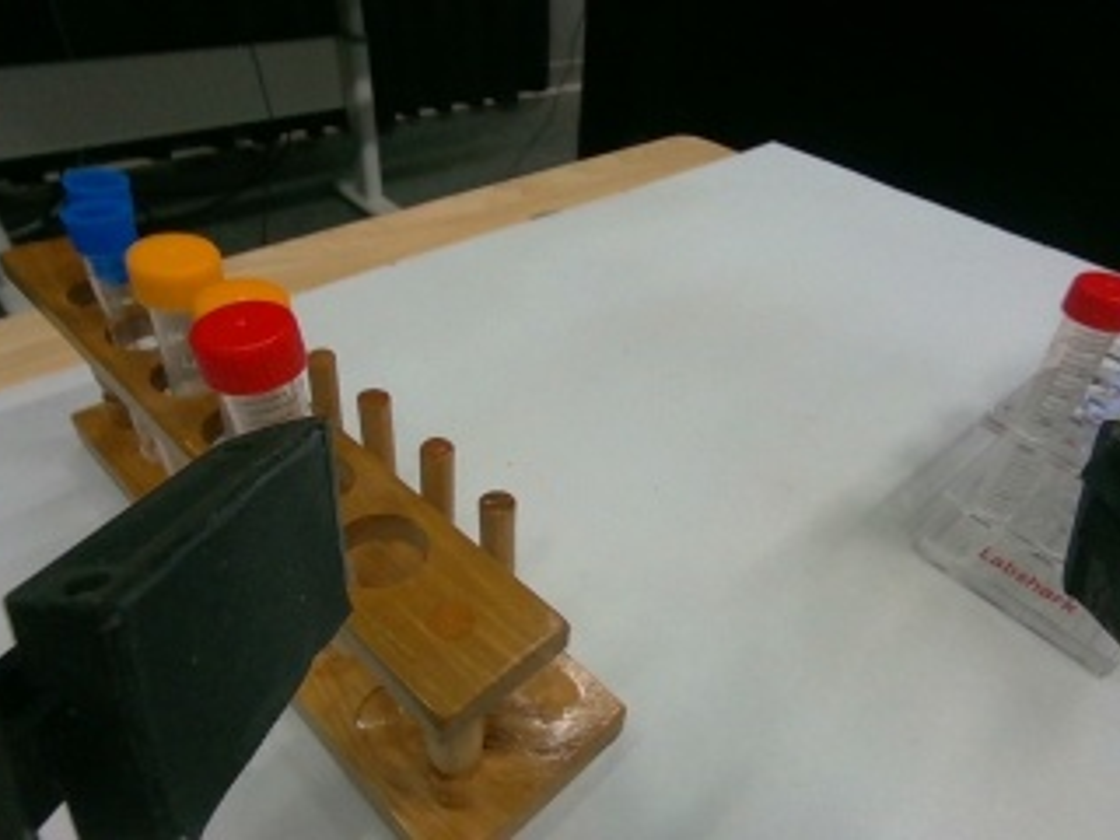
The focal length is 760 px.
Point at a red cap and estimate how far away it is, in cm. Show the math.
Pixel: (243, 334)
Opposite edges: (234, 306), (262, 389)
Span in pixels = √((262 - 234)² + (389 - 306)²) = 88 px
Actual span ≈ 1.9 cm
Depth = focal length × actual span / span in pixels = 760 × 1.9 / 88 = 16.4 cm
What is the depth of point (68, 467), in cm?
29.8
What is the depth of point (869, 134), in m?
1.111
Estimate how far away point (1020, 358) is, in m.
0.440
